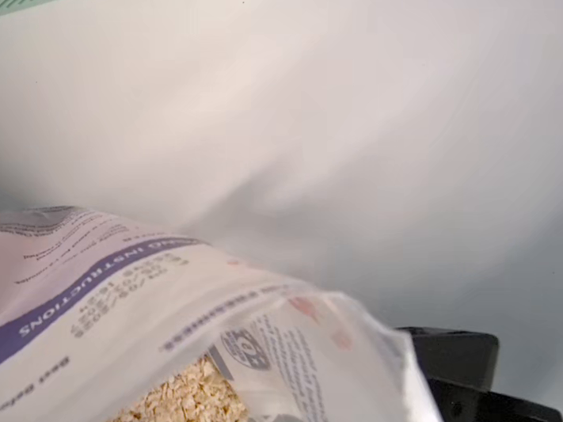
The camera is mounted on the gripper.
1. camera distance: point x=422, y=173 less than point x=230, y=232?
no
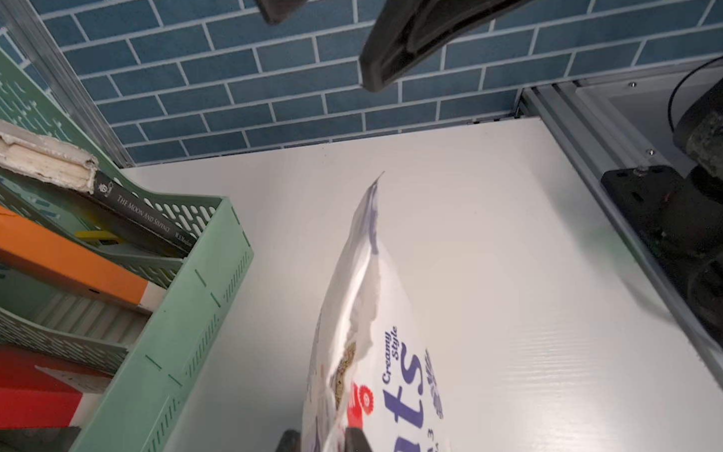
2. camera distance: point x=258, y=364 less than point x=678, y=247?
yes
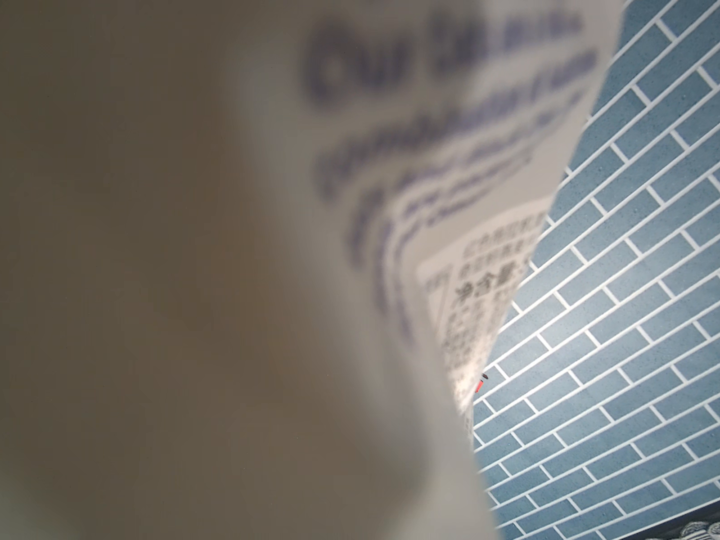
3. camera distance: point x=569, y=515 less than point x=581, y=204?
no
